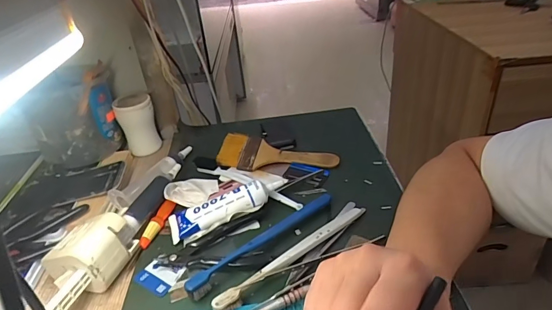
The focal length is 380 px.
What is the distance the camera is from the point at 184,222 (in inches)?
16.52

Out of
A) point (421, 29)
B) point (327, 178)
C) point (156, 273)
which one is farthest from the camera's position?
point (421, 29)

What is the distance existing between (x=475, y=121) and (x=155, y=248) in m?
0.682

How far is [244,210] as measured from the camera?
1.391 feet

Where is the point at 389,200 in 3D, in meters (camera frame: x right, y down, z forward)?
(0.130, 0.052, 0.434)

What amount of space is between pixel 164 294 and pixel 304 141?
0.958 ft

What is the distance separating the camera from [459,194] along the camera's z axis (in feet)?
1.157

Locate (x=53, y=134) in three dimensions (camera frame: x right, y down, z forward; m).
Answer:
(-0.296, -0.028, 0.503)

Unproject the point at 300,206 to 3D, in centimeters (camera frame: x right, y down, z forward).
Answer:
(2.8, 5.9, 43.5)

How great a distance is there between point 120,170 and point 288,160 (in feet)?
0.729

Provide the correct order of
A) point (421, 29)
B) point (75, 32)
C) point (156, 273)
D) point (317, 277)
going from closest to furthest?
point (317, 277) < point (75, 32) < point (156, 273) < point (421, 29)

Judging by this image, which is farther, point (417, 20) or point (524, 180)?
point (417, 20)

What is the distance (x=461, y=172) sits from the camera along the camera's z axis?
37.1 cm

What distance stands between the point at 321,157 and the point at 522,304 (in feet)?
3.473

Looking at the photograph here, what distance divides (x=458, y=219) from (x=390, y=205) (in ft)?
0.318

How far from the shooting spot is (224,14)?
6.624ft

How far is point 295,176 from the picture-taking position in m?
0.493

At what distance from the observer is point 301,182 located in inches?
18.59

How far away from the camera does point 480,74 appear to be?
0.731 metres

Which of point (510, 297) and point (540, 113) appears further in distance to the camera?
point (510, 297)

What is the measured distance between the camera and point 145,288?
369 millimetres

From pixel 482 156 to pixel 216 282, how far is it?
29.7cm
